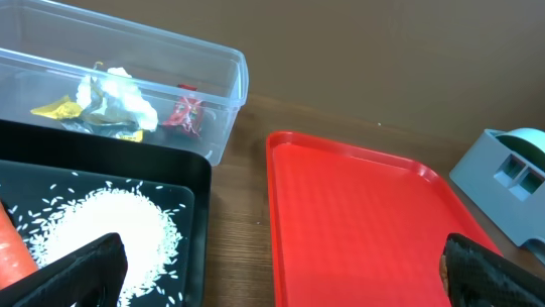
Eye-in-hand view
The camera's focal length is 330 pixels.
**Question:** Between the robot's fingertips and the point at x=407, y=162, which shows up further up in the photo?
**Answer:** the point at x=407, y=162

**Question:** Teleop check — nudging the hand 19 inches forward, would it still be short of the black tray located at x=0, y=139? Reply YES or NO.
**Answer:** NO

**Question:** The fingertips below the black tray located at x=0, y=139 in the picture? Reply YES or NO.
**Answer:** YES

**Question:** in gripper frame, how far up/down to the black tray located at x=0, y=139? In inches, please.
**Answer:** 2.5 down

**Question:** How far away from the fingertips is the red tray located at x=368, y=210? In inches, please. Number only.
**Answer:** 13.6

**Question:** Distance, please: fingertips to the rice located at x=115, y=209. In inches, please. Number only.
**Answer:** 10.1

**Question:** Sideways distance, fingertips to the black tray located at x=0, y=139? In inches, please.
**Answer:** 10.4 left

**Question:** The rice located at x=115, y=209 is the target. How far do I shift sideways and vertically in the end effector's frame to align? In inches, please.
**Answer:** 6.1 left / 4.7 down

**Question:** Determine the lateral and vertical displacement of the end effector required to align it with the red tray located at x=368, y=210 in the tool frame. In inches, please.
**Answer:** 4.1 right / 7.8 down

